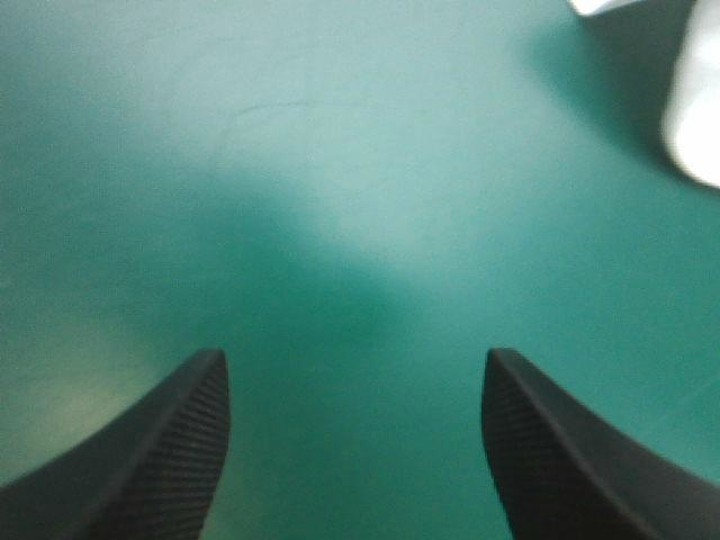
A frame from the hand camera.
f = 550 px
[request] Q: fingertip offset to the T-shirt at [700, 113] in gripper frame?
(A) 4.6 in to the left / 1.8 in up / 3.7 in forward
(B) 4.6 in to the left / 1.8 in down / 3.7 in forward
(C) 4.6 in to the right / 1.8 in down / 3.7 in forward
(D) 4.6 in to the right / 1.8 in up / 3.7 in forward
[reply] (D)
